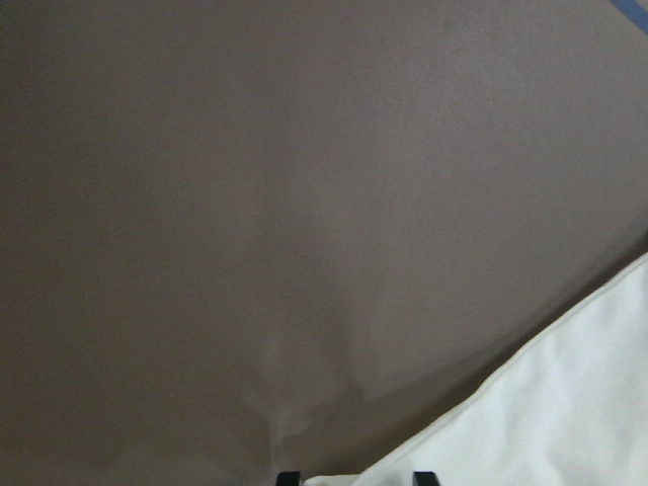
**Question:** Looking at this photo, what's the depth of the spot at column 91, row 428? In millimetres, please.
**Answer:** 146 millimetres.

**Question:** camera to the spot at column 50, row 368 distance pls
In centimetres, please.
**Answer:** 14.2 centimetres.

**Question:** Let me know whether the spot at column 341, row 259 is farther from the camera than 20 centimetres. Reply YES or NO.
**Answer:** NO.

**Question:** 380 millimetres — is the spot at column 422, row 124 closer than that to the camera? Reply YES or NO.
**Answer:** YES.

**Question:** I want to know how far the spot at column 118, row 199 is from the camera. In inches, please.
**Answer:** 5.9 inches.

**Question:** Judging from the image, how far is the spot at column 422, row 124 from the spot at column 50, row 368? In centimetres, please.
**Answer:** 15.4 centimetres.

